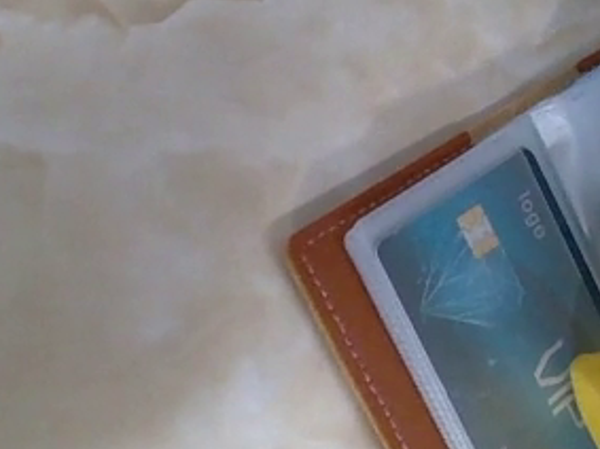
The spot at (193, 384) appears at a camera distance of 17 cm.
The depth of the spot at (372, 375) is 19 cm.
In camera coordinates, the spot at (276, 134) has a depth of 19 cm.
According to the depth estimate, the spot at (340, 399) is 19 cm from the camera.
